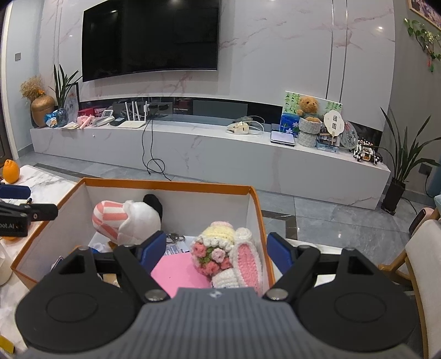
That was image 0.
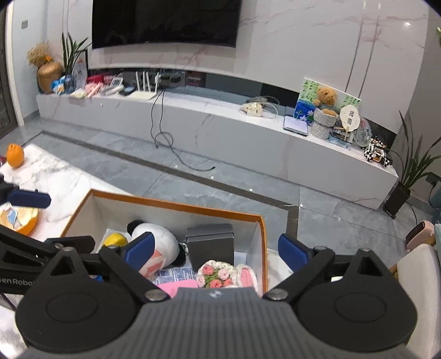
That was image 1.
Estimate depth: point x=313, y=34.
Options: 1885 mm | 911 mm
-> 911 mm
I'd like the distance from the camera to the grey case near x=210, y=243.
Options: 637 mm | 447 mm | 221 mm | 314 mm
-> 314 mm
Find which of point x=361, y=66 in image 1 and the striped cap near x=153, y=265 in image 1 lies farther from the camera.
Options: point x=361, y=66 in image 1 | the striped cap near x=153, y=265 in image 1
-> point x=361, y=66 in image 1
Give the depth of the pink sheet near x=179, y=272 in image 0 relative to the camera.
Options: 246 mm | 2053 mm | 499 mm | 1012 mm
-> 246 mm
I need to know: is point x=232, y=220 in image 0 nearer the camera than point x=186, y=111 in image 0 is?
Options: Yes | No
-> Yes
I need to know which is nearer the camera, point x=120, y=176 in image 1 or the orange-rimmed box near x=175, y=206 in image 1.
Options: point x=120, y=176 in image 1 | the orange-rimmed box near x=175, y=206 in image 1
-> the orange-rimmed box near x=175, y=206 in image 1
